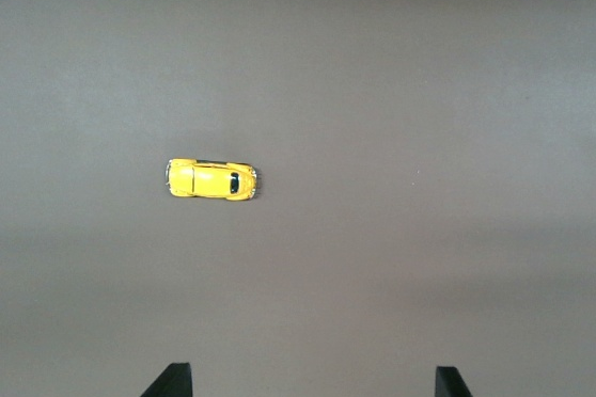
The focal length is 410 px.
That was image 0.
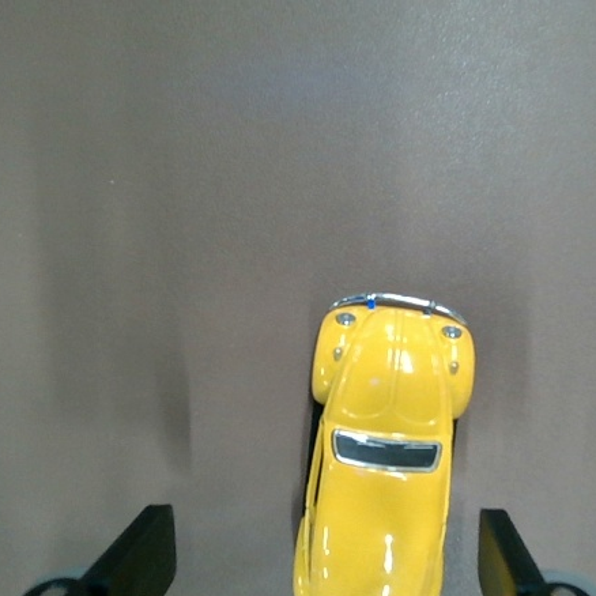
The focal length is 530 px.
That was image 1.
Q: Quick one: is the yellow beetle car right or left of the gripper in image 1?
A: right
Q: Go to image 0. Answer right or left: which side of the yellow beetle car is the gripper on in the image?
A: right
